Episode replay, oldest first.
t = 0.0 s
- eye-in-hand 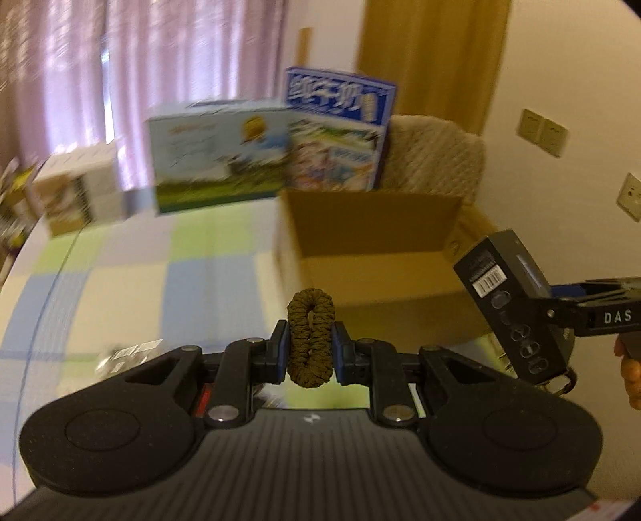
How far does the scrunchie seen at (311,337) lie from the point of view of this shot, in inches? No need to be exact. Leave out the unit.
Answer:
5
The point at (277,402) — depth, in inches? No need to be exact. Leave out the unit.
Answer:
12
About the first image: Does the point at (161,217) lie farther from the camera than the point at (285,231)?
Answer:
yep
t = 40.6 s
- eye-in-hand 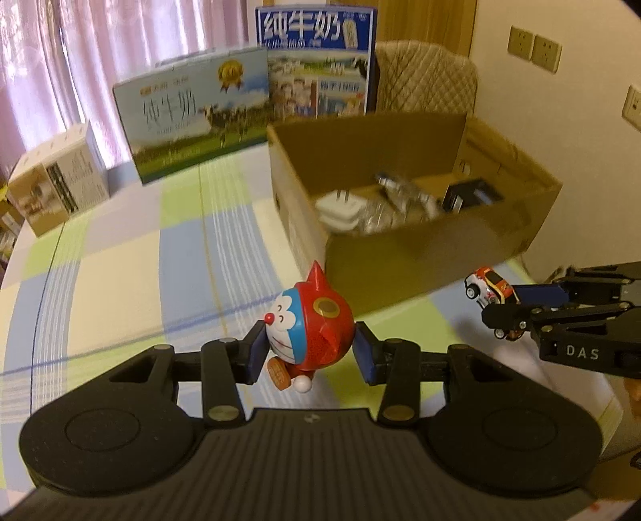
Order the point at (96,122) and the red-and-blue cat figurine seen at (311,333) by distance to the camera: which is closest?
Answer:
red-and-blue cat figurine seen at (311,333)
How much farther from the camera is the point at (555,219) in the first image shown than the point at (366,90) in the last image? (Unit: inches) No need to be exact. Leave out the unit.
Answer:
5
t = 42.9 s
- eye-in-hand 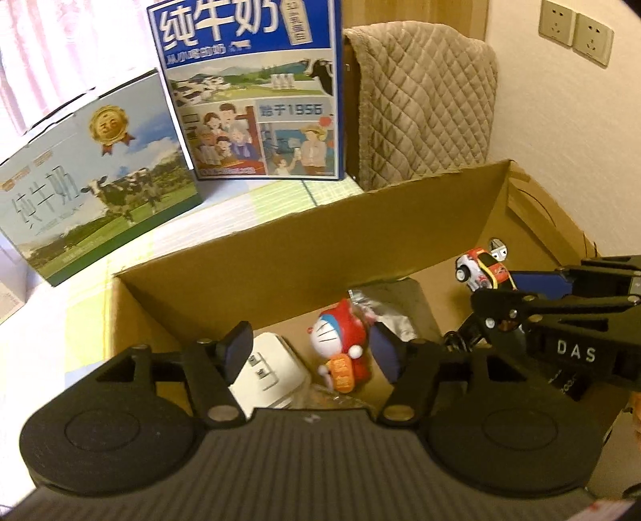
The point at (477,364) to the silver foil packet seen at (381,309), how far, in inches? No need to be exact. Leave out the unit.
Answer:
6
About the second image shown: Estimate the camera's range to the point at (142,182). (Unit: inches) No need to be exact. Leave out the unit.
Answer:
18
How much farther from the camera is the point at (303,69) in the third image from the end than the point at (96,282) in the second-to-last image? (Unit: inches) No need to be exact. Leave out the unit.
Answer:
7
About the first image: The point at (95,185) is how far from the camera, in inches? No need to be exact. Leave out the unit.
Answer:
17
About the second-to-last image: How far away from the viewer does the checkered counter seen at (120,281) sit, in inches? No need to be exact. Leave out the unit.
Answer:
13
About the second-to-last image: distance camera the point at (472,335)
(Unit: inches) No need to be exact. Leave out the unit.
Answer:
11
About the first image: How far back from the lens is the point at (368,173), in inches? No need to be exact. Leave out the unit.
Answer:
24
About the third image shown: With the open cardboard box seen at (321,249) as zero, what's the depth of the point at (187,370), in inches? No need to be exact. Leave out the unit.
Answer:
-5
